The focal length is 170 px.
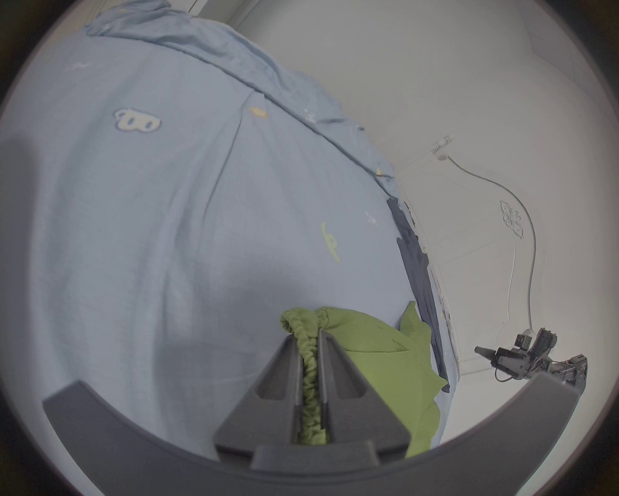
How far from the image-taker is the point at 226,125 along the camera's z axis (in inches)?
6.11

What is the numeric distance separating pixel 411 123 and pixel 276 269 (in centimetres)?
172.2

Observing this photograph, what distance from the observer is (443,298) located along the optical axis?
28.39 inches

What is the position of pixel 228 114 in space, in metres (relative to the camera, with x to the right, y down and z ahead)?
(-0.103, -0.170, 0.165)

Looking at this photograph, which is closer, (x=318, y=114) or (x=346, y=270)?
(x=346, y=270)

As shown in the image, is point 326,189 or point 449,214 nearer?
point 326,189

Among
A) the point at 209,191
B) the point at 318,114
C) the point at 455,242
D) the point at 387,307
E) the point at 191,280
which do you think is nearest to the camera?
the point at 191,280

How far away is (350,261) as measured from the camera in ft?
0.715

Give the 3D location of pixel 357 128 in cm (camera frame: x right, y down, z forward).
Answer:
(17.1, -41.9, 49.8)

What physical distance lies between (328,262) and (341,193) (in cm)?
16.4

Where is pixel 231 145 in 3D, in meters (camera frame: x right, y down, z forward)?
(-0.081, -0.108, 0.149)

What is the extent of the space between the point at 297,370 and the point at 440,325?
0.787m

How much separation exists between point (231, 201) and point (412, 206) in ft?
3.816

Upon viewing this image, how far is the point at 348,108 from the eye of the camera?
112.0 centimetres

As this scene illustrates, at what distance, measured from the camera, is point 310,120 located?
1.105 feet

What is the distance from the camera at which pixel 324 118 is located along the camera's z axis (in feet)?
1.185

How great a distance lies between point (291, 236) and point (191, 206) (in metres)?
0.090

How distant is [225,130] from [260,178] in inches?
2.97

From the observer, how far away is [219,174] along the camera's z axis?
0.415 ft

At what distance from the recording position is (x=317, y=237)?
18.7 cm

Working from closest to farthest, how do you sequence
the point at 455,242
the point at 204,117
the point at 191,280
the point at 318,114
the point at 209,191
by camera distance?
the point at 191,280 → the point at 209,191 → the point at 204,117 → the point at 318,114 → the point at 455,242

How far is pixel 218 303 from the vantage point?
0.091 meters

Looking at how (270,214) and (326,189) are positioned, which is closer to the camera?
(270,214)
